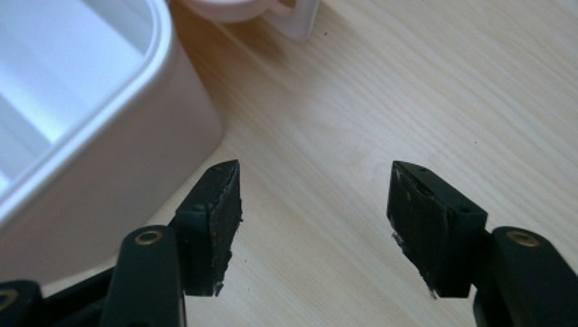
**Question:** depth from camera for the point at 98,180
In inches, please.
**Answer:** 5.0

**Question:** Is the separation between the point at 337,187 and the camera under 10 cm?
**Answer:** No.

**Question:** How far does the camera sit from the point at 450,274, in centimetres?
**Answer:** 7.2

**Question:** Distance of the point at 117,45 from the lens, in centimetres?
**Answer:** 23.7

